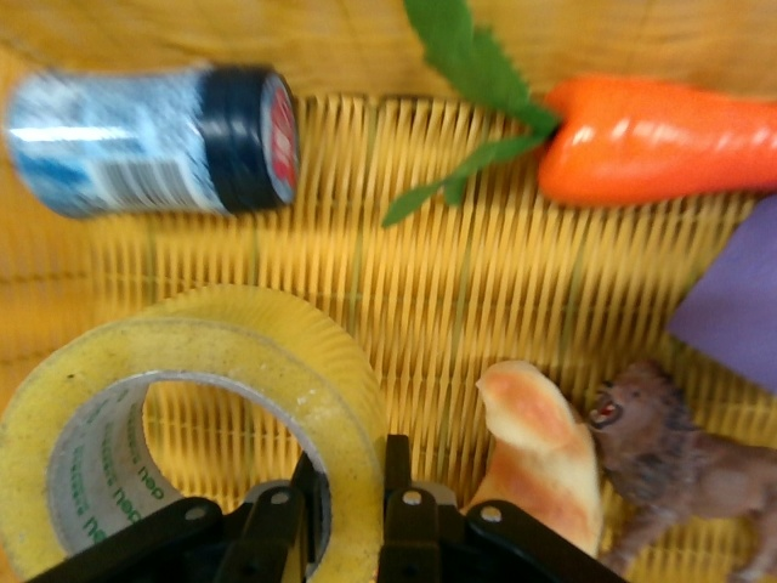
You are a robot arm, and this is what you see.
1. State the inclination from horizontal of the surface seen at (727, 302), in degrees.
86 deg.
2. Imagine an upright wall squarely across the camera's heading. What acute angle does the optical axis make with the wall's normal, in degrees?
77 deg.
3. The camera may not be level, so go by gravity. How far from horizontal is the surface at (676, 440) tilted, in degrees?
19 deg.
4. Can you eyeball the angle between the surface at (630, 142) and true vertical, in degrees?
83 deg.
